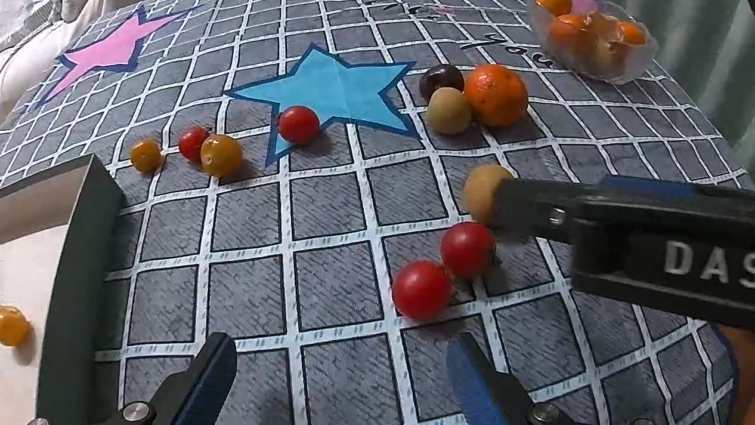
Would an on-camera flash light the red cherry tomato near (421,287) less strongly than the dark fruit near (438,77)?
No
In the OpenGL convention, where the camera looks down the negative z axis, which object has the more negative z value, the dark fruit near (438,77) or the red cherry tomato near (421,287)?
The dark fruit
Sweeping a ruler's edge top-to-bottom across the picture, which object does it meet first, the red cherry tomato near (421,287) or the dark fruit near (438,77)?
The dark fruit
